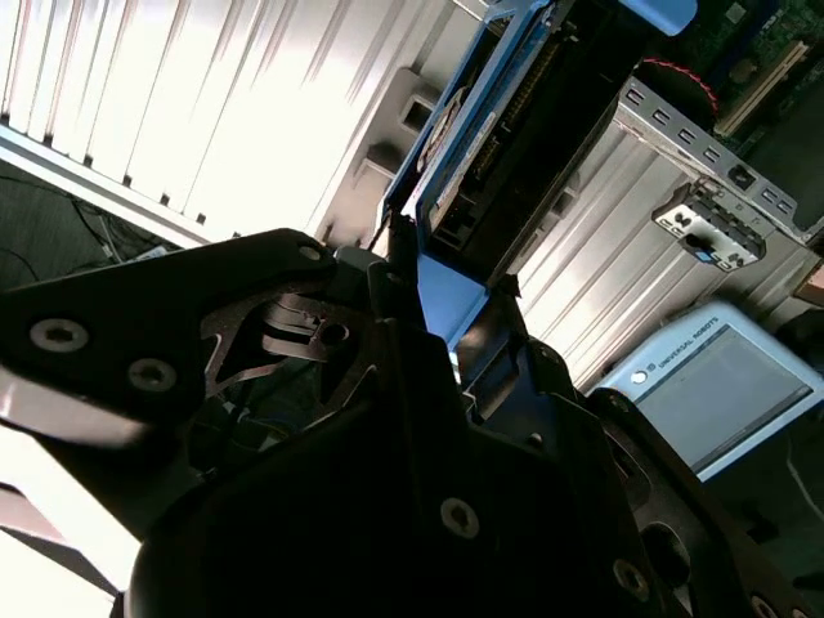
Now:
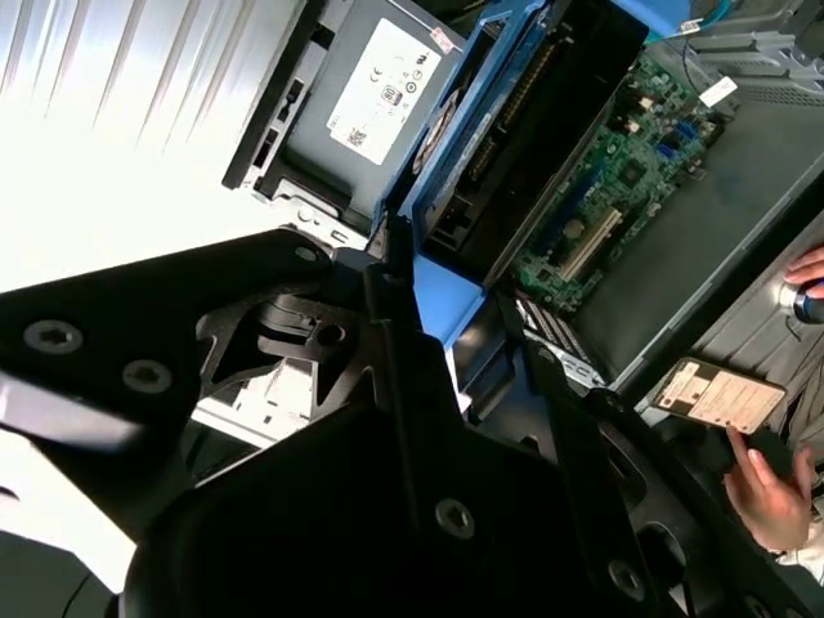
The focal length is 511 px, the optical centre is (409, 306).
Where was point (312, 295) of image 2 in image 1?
on the gripper
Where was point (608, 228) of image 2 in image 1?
[786, 67]
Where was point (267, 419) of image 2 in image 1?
hidden
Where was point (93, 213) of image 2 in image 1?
[194, 52]
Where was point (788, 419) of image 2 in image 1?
out of view
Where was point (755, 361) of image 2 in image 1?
out of view
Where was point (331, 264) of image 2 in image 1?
on the gripper
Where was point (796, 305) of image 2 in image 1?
out of view
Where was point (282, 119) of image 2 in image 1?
out of view
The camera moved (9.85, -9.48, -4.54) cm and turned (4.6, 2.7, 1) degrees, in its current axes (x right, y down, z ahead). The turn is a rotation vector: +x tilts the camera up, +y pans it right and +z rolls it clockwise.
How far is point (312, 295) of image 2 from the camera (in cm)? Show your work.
Same point in image 1: it moves with the camera, so can't triangulate
Depth ≈ 10.7 cm
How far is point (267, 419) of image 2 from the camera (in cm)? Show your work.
Same point in image 1: hidden, so can't triangulate
Depth ≈ 62.3 cm
